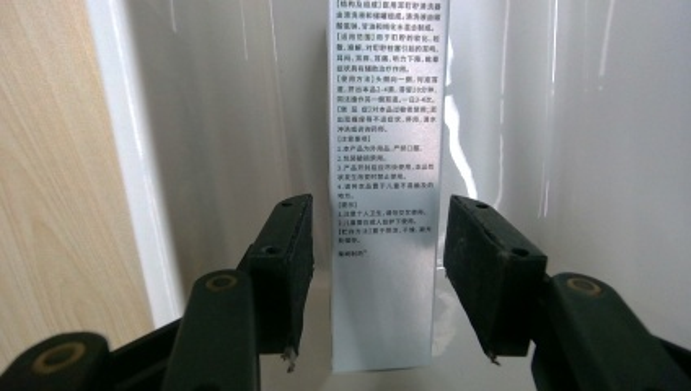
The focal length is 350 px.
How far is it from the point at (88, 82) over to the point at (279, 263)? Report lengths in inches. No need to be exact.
7in
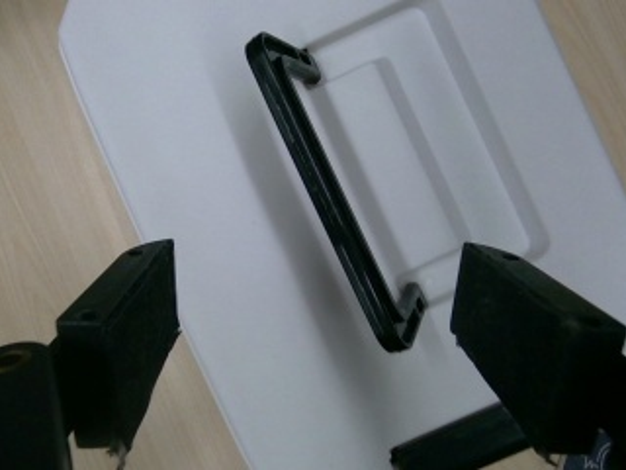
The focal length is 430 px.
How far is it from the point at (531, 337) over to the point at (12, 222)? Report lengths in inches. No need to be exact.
13in
